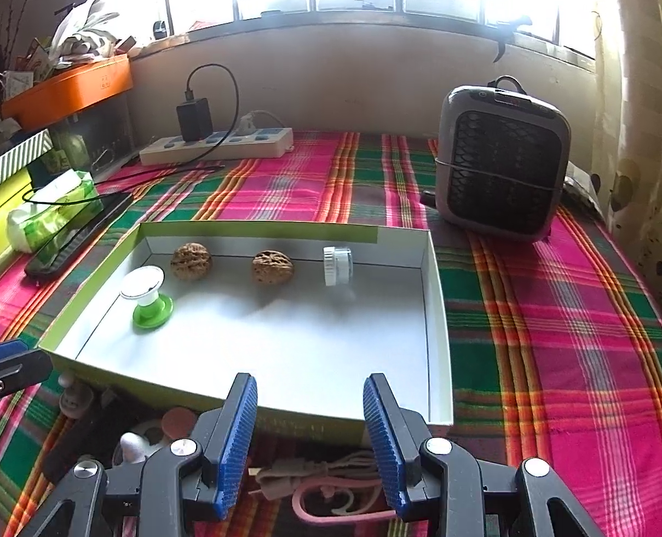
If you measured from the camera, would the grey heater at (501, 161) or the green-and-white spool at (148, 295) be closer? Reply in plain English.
Of the green-and-white spool at (148, 295) and the grey heater at (501, 161), the one nearer the lens is the green-and-white spool.
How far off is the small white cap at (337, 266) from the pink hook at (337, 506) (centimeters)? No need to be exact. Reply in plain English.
The distance separating the pink hook at (337, 506) and the small white cap at (337, 266) is roughly 15 cm.
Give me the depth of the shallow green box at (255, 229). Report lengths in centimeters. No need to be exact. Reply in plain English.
The z-distance from the camera to the shallow green box at (255, 229) is 25 cm.
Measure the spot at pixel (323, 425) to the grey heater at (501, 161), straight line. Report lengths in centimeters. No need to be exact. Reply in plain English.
Measured point to point, the spot at pixel (323, 425) and the grey heater at (501, 161) are 24 cm apart.
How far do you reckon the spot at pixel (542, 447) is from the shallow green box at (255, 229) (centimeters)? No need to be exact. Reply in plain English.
In the real scene, the spot at pixel (542, 447) and the shallow green box at (255, 229) are separated by 24 cm, point to point.
